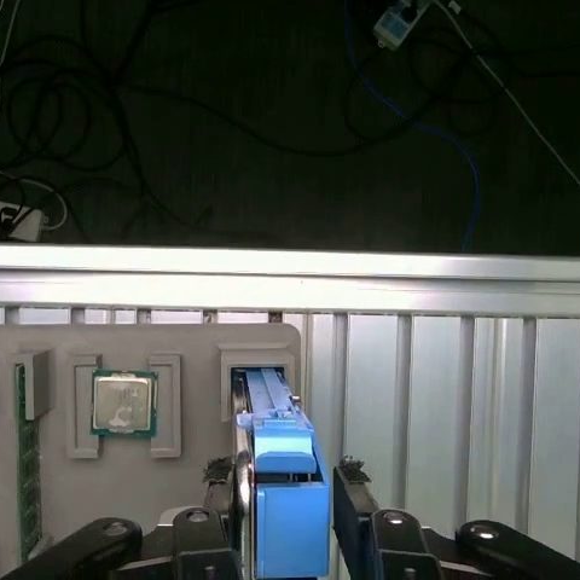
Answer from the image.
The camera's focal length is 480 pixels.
Give me the width of the processor chip, please. Give it in cm. No need to be exact.
=> 4
Length of the straight line joining the grey fixture located at (187, 344) and the worktop located at (465, 411) (cm)? No need to be exact.
=> 18
What depth does the camera see the processor chip at (cm)? No need to be exact.
=> 27
